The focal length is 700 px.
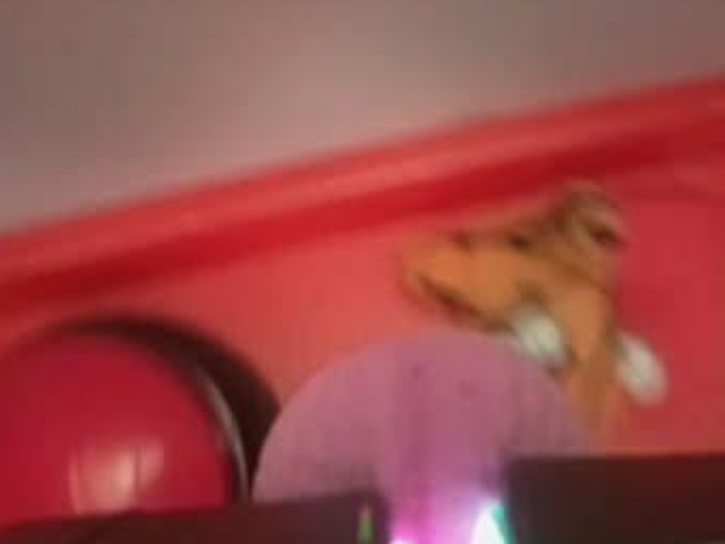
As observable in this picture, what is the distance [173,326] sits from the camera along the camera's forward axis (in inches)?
7.62

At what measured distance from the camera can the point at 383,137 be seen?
177mm

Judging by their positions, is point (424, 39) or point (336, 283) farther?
point (336, 283)

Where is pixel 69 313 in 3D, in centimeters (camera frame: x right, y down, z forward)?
(-8.0, 1.1, 19.9)

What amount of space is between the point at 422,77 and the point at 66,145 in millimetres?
78

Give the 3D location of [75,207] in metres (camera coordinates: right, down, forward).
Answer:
(-0.072, -0.016, 0.185)

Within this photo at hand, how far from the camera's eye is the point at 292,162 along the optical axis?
18.2 centimetres

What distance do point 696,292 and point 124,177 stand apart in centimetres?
14.8

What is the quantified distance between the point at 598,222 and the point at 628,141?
2.2 centimetres

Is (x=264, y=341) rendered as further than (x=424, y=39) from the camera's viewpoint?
Yes

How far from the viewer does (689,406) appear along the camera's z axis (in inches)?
6.80

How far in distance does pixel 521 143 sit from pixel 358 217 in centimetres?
4.7

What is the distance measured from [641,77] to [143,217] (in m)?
0.131

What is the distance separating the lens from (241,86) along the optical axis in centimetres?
14.9

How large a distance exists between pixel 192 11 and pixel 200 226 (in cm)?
6.9

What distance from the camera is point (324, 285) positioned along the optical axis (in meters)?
0.191

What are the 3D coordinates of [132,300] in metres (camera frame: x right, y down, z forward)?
(-0.062, 0.008, 0.196)

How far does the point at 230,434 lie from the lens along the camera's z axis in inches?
6.68

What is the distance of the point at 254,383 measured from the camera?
18.7cm

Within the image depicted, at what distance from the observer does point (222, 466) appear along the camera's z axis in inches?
6.42
